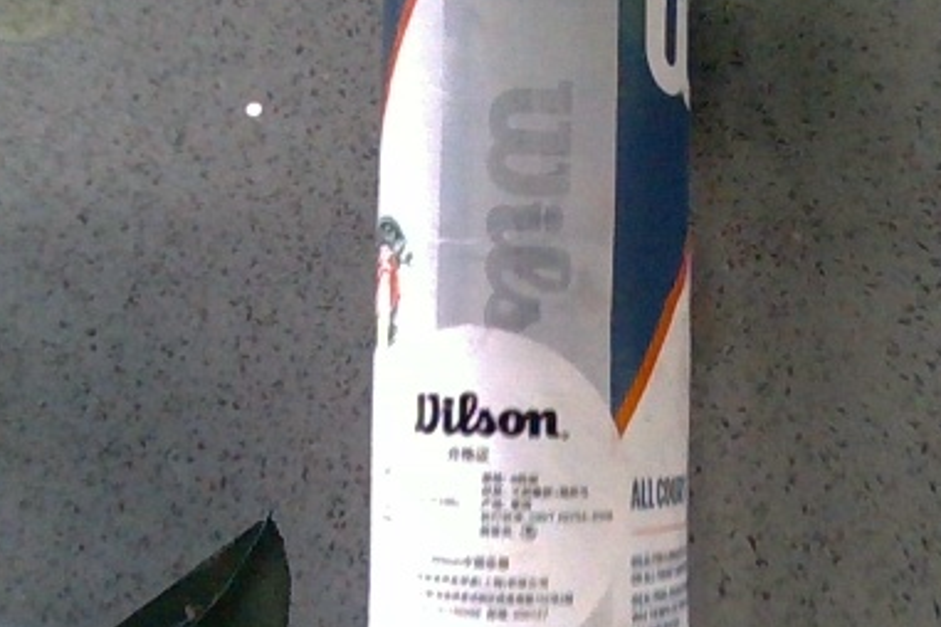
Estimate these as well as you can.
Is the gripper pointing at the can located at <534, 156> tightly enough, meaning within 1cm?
Nope.
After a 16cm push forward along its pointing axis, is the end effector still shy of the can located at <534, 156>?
Nope.
